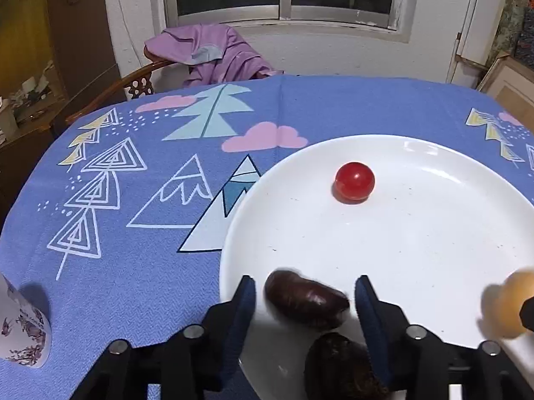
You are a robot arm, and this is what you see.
The 3D distance between the cherry tomato at 354,181 and the white plate at 441,228 comes to 8.2 cm.
The camera is separated from the white plate by 19.1 cm.
The cherry tomato measures 3.0 cm across.
